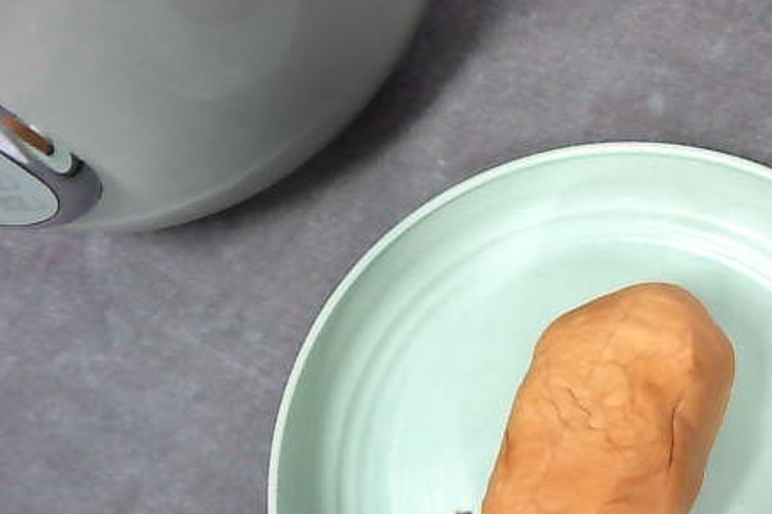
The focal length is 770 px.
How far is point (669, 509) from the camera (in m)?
0.183
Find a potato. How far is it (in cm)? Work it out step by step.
Pixel: (621, 400)
Edge pixels: (512, 413), (703, 474)
Apparent size = √((703 − 512)² + (474 − 413)²) = 201 px
Physical size ≈ 5.0 cm
Depth = focal length × physical size / apparent size = 770 × 5.0 / 201 = 19.2 cm
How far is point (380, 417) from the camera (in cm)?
25.8
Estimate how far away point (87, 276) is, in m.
0.317
